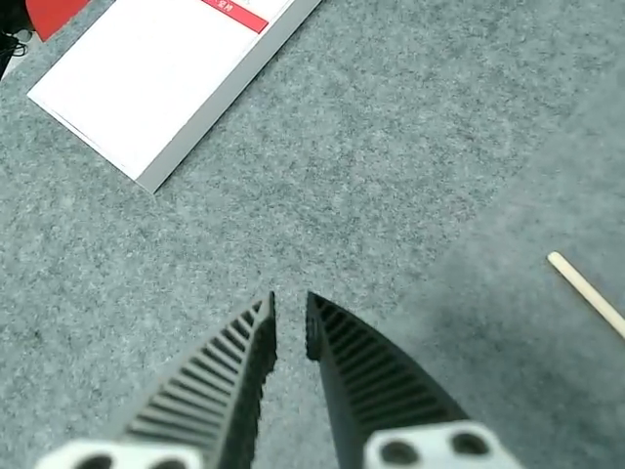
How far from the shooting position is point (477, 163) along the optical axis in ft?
0.799

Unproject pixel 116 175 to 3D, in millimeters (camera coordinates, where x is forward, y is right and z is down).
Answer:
(273, -120, -37)

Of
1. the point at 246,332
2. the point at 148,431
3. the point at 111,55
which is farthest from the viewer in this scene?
the point at 111,55

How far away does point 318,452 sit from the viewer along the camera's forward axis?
0.214 meters

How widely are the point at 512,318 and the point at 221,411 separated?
7.02 inches

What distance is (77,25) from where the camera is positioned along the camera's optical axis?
309 millimetres

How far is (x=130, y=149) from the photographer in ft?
0.833

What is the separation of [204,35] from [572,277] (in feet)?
0.801

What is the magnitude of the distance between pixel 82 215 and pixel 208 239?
0.271 ft

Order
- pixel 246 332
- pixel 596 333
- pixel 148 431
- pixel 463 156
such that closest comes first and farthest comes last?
pixel 148 431, pixel 246 332, pixel 596 333, pixel 463 156

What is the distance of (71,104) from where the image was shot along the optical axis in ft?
0.877

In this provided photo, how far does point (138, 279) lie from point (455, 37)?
237mm

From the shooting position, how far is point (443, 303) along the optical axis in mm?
226

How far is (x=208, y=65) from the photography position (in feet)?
0.859

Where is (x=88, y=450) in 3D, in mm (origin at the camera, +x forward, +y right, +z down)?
(73, -37, 35)

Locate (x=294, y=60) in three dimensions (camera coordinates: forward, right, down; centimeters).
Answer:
(27.8, -1.1, -11.0)

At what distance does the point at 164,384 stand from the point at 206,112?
20.1cm

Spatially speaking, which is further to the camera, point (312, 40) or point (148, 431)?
point (312, 40)

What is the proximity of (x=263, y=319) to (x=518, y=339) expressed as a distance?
0.155 metres

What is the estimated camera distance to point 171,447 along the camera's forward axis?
2.90 inches

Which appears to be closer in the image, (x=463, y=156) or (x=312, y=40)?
(x=463, y=156)

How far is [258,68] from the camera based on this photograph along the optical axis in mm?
275
